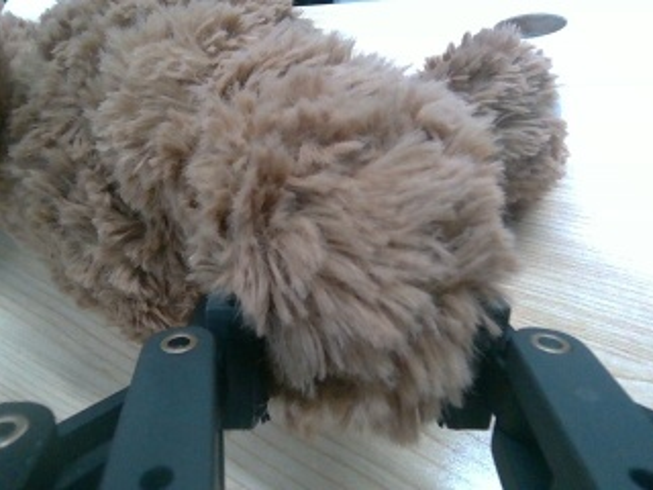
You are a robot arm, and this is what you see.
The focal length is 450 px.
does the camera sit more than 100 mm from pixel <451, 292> no
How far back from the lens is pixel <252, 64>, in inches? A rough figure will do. 3 in
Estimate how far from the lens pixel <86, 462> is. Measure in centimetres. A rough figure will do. 6 cm
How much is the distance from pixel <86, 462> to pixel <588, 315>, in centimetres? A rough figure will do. 15 cm
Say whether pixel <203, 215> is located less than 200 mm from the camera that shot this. yes
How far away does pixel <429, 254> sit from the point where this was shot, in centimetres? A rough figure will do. 7 cm
